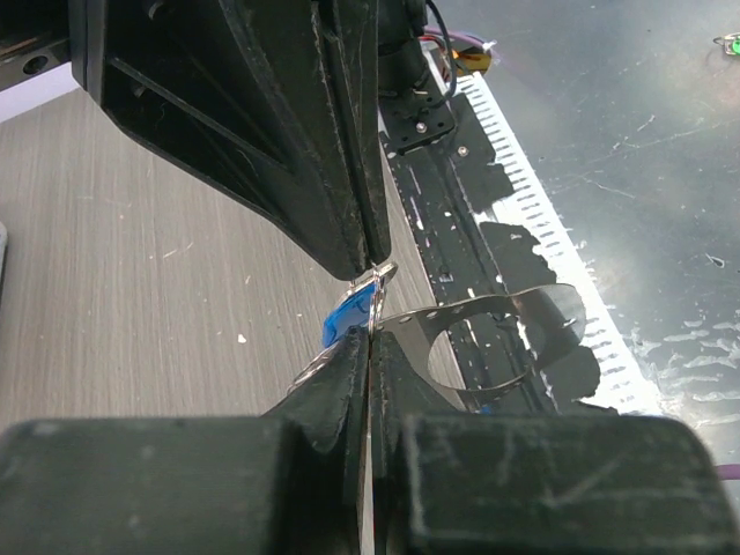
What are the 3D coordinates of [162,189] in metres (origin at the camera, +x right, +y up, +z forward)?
(-0.257, 0.109, 0.619)

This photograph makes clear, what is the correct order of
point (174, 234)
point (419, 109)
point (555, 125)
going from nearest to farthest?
point (555, 125) → point (419, 109) → point (174, 234)

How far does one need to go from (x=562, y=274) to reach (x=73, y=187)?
624mm

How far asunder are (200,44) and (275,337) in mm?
391

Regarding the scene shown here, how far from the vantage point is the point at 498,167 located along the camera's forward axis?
1.609 feet

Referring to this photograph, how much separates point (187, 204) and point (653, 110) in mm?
507

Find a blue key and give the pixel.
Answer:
[348, 318]

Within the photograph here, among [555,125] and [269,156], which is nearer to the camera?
[269,156]

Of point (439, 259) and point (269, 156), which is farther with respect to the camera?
point (439, 259)

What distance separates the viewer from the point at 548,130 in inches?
19.41

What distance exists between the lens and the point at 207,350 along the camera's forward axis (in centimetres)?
49.7

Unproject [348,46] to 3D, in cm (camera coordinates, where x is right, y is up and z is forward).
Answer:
(-0.4, 4.7, 10.3)

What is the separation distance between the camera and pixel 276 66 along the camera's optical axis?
9.2cm

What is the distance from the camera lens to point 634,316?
393 millimetres

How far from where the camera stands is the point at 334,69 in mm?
104

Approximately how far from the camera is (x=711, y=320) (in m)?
0.376

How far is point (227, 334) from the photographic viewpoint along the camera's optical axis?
1.634 feet

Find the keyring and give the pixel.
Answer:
(511, 305)

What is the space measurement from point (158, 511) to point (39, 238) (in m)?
0.742
